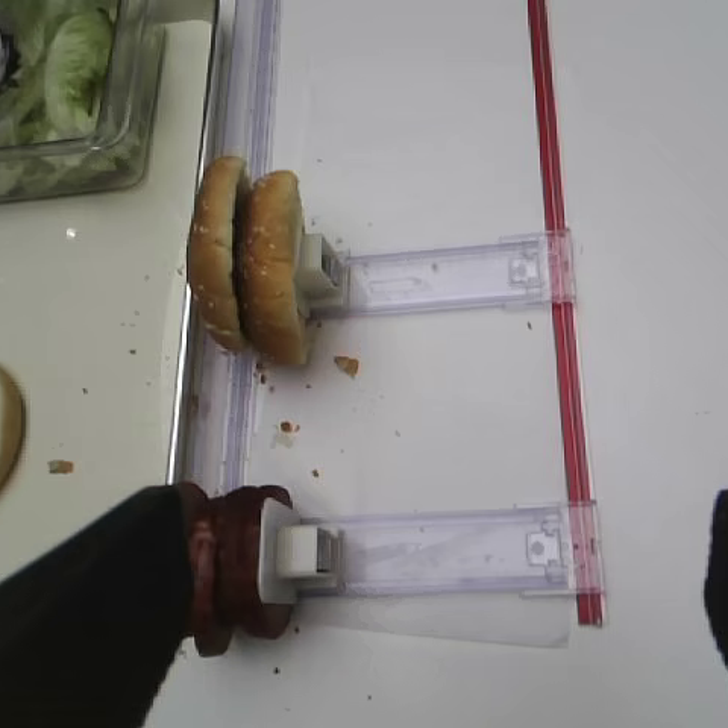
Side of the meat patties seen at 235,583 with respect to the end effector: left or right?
left

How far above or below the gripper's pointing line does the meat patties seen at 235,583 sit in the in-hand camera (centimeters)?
11.9 cm down

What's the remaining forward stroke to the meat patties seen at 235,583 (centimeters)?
13.5 cm

